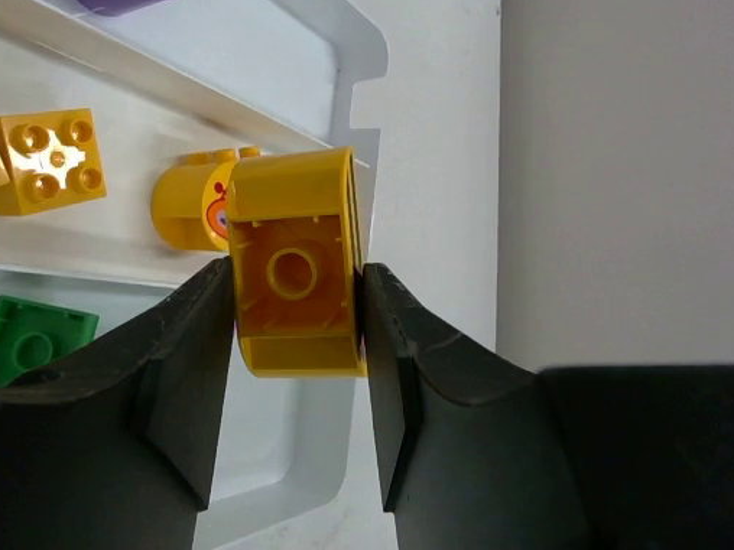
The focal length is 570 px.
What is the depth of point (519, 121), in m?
0.64
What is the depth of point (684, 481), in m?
0.03
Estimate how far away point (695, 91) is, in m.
0.54
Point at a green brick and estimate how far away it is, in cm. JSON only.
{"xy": [32, 334], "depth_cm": 18.1}
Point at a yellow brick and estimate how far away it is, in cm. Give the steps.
Pixel: (48, 149)
Edge pixels: (40, 112), (49, 208)
Size in the image = √((49 - 40)² + (208 - 112)²) = 96 px
Actual size ≈ 3.1 cm
Depth = focal length × actual size / size in the image = 570 × 3.1 / 96 = 18.4 cm
